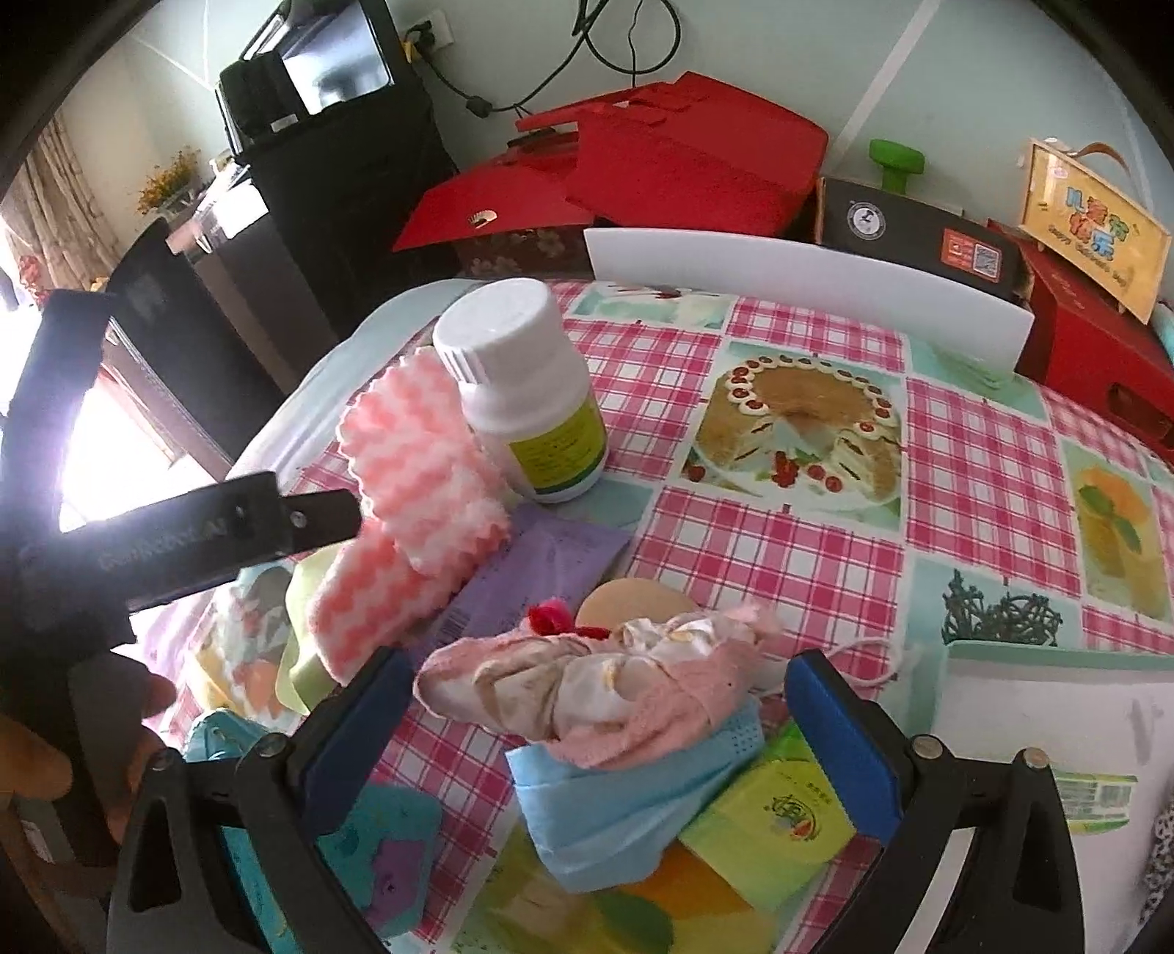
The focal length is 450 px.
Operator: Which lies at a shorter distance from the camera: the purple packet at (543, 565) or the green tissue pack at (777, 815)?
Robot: the green tissue pack
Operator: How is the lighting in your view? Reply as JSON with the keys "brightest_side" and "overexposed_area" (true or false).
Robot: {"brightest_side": "left", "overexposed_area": true}
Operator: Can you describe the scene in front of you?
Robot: A table with a pink checked, food-print tablecloth is cluttered with household items, including a white bottle, a striped pink cloth, a face mask and some packets. Red boxes and a dark carton stand along the back by a pale wall, and a screen sits on dark furniture to the left. My gripper's two jaws reach in from the bottom, around a crumpled pink and white cloth item.
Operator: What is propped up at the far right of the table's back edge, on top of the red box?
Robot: A yellow, sign-like box or bag with a brown handle and colourful lettering.
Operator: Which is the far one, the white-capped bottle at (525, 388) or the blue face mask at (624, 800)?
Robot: the white-capped bottle
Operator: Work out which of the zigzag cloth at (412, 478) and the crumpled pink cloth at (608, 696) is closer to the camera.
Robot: the crumpled pink cloth
